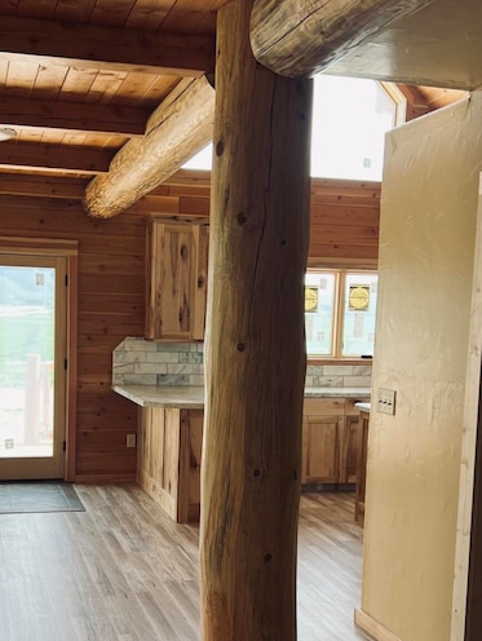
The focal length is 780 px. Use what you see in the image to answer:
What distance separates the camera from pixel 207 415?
9.81 feet

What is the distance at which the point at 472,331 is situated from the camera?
3130 millimetres

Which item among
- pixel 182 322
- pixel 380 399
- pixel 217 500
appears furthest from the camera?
pixel 182 322

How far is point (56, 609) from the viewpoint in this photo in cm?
384

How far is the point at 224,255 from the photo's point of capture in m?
2.94

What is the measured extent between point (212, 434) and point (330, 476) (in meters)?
4.32

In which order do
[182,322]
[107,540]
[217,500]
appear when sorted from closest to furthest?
[217,500] → [107,540] → [182,322]

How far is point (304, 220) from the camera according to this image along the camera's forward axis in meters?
2.99

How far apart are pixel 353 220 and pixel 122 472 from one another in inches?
130

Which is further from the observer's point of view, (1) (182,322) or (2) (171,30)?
(1) (182,322)

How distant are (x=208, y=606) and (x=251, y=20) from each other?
2.16 meters

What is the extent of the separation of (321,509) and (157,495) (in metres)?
1.35

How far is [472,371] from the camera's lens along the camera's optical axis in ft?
10.2

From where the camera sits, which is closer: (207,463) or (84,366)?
(207,463)

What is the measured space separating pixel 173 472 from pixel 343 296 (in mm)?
2868

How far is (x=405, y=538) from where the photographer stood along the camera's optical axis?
353cm

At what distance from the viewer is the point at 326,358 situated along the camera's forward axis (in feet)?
25.4

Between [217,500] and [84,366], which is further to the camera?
[84,366]

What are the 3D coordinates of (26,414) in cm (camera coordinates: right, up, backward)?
(-195, -85, -697)

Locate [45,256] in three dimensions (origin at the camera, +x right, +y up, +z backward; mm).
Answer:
(-1750, 570, -6998)

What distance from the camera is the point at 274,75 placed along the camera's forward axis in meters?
2.91

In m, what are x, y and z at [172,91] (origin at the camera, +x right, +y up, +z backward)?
(-0.36, 1.17, -4.14)

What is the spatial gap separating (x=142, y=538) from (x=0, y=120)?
2.83 m
